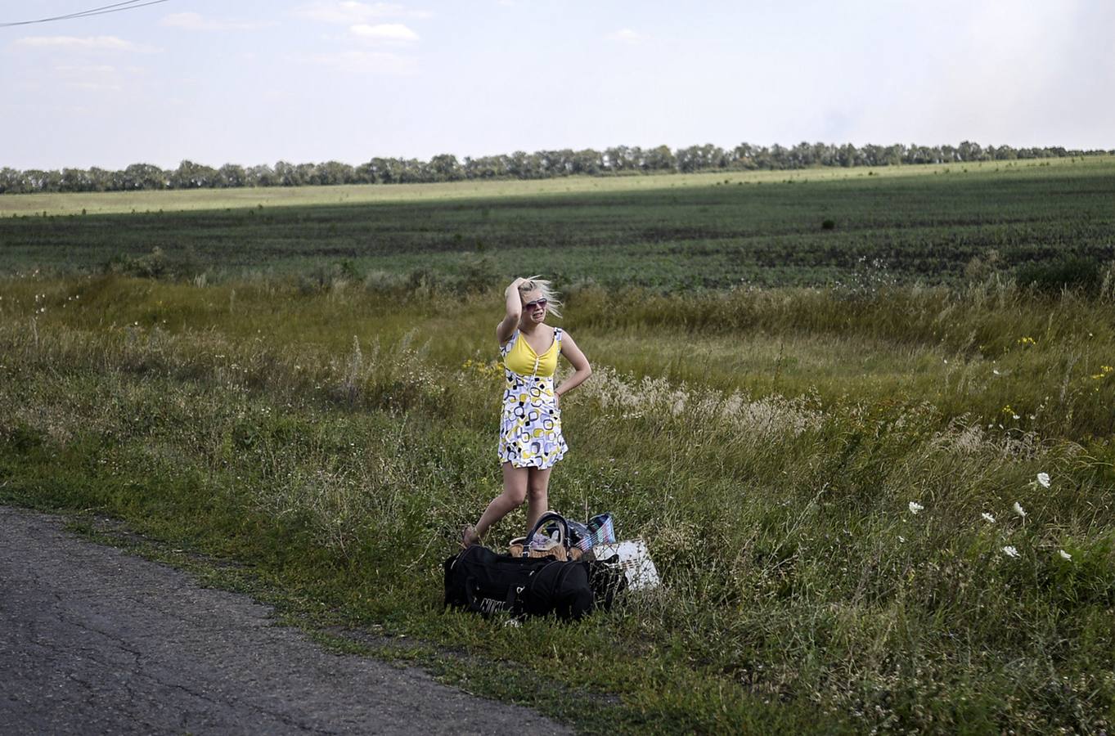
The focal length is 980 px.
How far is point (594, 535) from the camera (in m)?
6.055
